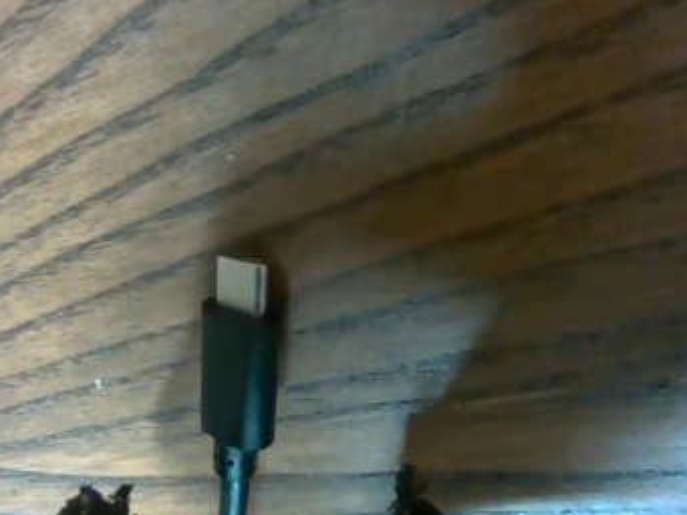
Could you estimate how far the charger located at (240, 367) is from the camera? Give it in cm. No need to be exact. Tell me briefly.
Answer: 9 centimeters or so.
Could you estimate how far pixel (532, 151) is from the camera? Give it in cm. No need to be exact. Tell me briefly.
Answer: 8 centimeters or so.
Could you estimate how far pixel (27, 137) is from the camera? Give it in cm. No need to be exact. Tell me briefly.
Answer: 9 centimeters or so.
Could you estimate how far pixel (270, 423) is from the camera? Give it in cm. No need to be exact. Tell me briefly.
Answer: 10 centimeters or so.
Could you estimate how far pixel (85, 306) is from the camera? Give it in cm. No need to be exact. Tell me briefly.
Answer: 10 centimeters or so.
